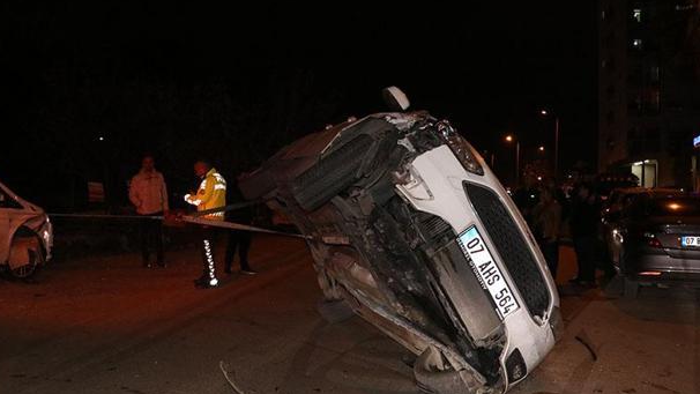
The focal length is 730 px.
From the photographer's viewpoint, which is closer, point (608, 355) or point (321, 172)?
point (321, 172)

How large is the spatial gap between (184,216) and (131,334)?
144 cm

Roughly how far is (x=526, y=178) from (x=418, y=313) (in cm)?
685

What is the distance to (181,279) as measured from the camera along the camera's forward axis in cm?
1011

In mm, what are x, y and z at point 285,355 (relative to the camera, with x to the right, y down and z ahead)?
(-539, 1331, 6117)

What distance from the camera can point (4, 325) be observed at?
23.4 feet

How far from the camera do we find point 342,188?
162 inches

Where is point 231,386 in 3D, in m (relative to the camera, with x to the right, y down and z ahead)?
(-0.85, 1.36, 5.22)

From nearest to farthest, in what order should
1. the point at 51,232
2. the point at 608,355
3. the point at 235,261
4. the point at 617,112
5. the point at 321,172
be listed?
the point at 321,172
the point at 608,355
the point at 51,232
the point at 235,261
the point at 617,112

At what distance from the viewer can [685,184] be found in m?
41.1

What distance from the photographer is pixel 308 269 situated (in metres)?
11.5

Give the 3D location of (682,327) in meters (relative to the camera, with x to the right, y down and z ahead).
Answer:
(3.44, 1.35, 7.53)

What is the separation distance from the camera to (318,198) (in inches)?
163

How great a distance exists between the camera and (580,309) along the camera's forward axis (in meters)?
8.53

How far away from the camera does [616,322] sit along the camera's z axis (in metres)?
7.74

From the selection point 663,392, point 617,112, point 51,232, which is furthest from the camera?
point 617,112

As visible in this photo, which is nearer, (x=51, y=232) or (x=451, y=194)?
(x=451, y=194)

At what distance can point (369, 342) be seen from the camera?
260 inches

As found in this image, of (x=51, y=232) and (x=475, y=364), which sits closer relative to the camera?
(x=475, y=364)

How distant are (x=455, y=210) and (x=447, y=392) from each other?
113 cm

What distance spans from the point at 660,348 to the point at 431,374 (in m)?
3.14

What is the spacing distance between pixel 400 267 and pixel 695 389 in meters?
2.63

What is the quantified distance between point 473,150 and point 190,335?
3475mm
